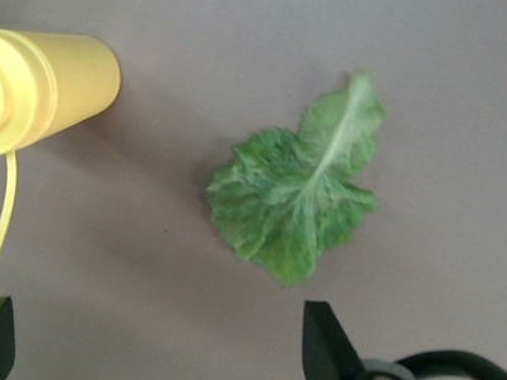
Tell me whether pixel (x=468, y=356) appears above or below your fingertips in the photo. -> Below.
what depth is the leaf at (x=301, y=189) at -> Approx. 37.8 centimeters.
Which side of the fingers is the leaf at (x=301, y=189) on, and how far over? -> Right 9.4 centimeters.
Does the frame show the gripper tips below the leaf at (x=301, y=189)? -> Yes.
